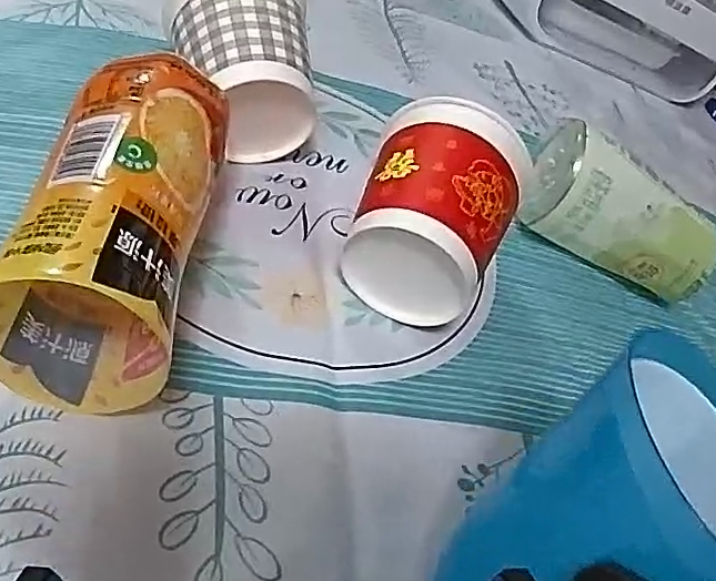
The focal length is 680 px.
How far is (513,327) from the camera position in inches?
12.13

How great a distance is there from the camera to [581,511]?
142 millimetres

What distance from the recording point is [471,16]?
0.554 metres

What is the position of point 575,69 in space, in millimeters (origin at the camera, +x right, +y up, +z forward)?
(198, 203, 575)

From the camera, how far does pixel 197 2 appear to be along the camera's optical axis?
292 millimetres

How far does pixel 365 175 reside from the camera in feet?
1.098

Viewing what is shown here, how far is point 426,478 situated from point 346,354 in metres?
0.056

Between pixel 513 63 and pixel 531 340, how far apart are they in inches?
11.66

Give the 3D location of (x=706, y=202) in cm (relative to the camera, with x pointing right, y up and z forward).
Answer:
(29.0, 8.3, 51.6)

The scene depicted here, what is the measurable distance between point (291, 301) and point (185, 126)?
80 millimetres

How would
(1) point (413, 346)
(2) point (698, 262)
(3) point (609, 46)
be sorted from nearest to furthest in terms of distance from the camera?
(1) point (413, 346)
(2) point (698, 262)
(3) point (609, 46)

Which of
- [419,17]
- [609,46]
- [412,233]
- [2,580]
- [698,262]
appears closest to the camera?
[2,580]

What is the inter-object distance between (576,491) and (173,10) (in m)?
0.278

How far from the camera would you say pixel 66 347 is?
204mm

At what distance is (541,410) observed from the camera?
0.280 meters

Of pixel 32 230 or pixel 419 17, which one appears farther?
pixel 419 17

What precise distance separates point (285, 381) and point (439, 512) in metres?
0.071

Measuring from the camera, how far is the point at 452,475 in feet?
0.790

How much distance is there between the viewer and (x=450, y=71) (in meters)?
0.458

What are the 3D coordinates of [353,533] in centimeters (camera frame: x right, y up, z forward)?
(0.0, -7.8, 20.9)

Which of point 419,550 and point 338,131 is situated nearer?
point 419,550

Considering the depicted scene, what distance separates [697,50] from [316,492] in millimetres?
584

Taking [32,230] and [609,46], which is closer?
[32,230]
